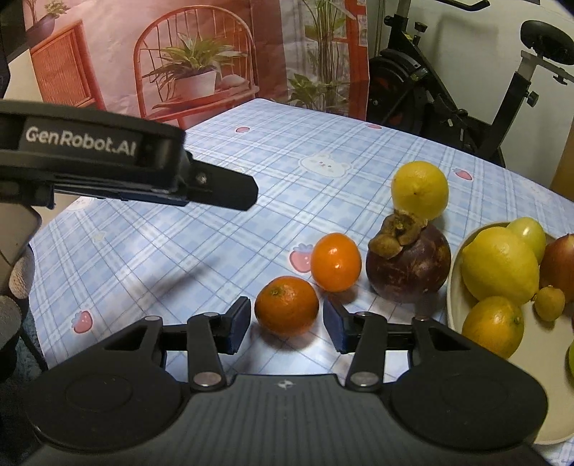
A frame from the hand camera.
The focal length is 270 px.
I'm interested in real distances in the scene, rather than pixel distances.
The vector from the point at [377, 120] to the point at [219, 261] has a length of 121 centimetres.
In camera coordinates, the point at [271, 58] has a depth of 80 centimetres.
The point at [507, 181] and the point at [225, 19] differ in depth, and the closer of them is the point at [507, 181].
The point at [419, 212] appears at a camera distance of 20 centimetres.
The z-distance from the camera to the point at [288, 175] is 31 centimetres.
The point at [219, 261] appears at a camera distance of 22 centimetres.
